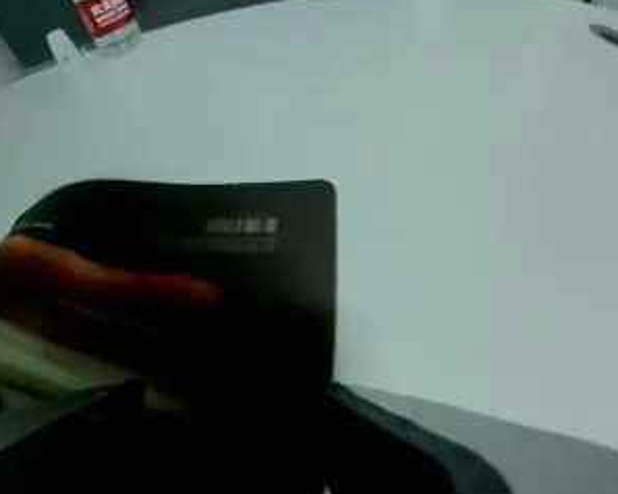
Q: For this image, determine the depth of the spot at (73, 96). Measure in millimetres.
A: 280 millimetres
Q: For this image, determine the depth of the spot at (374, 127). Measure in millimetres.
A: 198 millimetres
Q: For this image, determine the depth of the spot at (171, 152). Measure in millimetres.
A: 203 millimetres
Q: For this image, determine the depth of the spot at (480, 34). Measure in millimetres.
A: 259 millimetres
